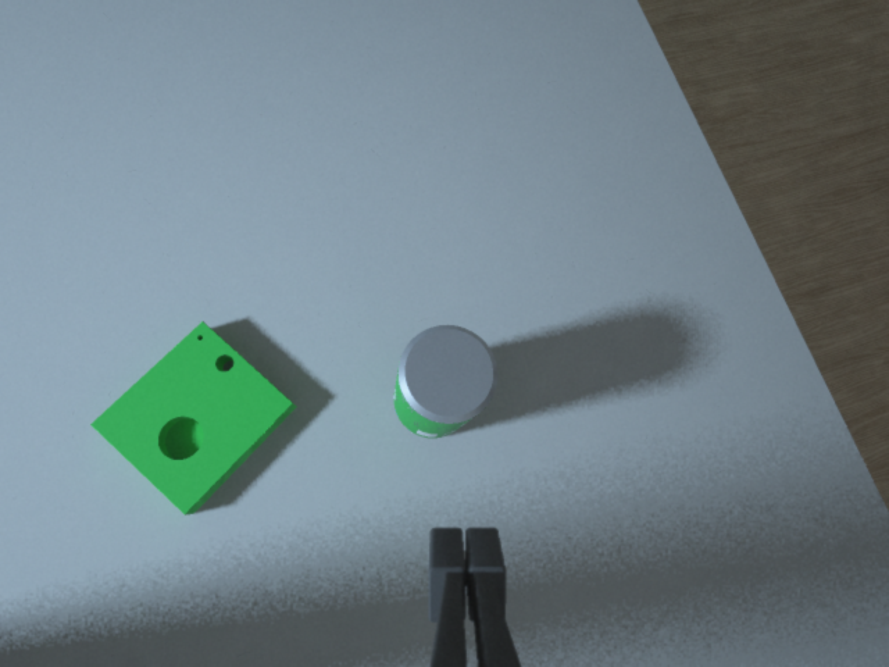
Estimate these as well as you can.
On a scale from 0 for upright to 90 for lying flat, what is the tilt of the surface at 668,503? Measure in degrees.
90
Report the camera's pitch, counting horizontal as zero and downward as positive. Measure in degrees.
73
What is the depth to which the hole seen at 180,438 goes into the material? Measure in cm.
1.5
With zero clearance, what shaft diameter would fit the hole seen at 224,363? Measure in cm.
1.4
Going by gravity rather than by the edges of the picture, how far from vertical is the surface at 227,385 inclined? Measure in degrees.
90
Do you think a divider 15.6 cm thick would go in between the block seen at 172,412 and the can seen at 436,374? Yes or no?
No.
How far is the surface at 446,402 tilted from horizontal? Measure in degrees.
0
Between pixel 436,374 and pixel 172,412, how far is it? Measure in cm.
22.0
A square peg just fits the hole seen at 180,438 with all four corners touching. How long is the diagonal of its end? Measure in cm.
3.3
